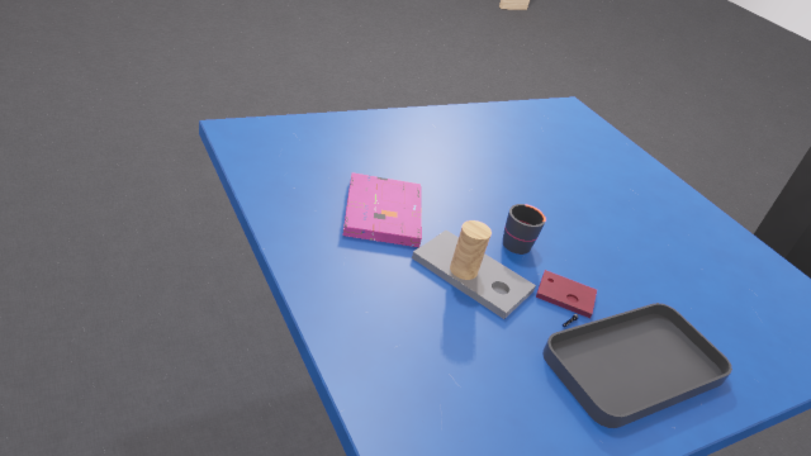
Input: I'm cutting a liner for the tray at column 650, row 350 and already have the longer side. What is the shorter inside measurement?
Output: 0.123 metres
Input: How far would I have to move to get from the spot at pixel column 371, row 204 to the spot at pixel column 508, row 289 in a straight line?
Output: 0.234 metres
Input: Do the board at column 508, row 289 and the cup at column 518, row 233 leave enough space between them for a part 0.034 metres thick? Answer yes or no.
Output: yes
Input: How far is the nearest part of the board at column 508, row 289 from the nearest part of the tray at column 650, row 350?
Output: 0.061 metres
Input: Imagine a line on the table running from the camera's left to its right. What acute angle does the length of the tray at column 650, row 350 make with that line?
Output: 28 deg
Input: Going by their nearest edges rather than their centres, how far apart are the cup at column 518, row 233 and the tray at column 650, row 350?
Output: 0.154 metres
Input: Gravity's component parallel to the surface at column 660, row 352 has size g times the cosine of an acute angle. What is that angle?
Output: 90 deg
